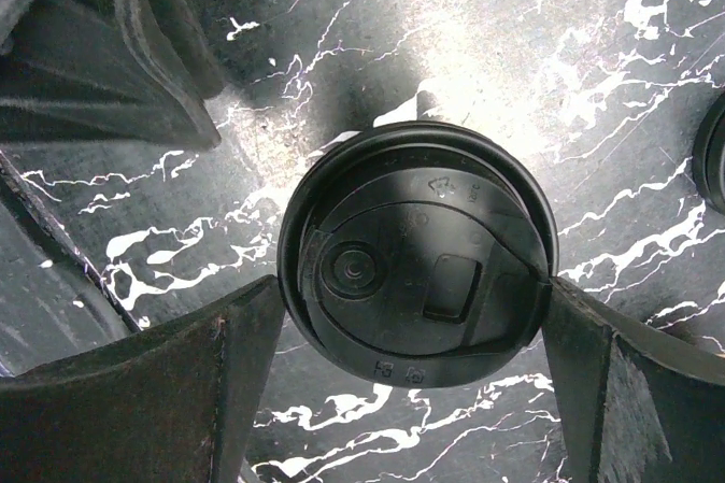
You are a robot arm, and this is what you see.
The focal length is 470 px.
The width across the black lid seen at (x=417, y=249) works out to 84 millimeters.
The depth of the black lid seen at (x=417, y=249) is 130 millimeters.
